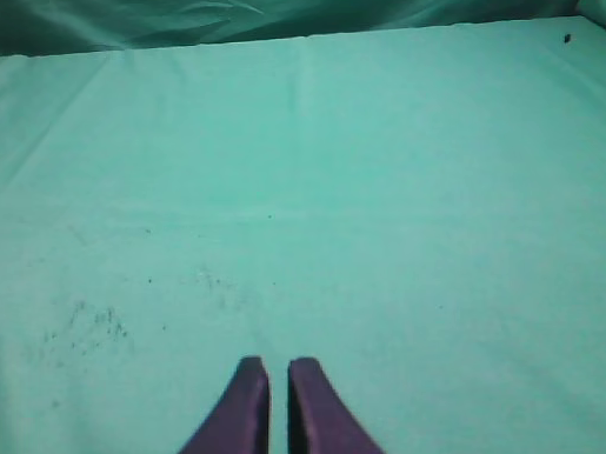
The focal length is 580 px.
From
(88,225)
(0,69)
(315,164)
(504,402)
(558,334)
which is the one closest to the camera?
(504,402)

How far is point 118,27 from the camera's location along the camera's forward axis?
72.0 centimetres

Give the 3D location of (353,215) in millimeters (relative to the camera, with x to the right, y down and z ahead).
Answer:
(34, -8, 390)

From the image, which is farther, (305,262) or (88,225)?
(88,225)

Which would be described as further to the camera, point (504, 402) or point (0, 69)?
point (0, 69)

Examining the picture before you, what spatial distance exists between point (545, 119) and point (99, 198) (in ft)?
1.163

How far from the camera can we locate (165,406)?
0.279 metres

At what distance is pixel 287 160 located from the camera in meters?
0.455

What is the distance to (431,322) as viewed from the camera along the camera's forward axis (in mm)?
309

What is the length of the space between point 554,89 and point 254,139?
0.261 m

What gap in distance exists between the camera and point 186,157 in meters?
0.474

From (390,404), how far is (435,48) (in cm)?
43.3

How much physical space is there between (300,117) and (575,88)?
0.235m

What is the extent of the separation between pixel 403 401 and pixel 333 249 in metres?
0.116

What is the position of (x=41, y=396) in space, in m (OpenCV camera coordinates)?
(-0.133, 0.086, 0.290)

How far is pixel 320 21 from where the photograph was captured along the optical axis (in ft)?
2.258

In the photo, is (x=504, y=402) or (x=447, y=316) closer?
(x=504, y=402)

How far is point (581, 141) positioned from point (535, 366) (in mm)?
223

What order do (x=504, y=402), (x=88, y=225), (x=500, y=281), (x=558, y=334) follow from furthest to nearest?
(x=88, y=225) > (x=500, y=281) > (x=558, y=334) > (x=504, y=402)

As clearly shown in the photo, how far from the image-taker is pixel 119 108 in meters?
0.563

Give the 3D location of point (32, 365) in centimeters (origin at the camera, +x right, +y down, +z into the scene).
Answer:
(-14.6, 7.5, 30.7)

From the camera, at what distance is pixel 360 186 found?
416 mm

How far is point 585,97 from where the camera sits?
1.618ft
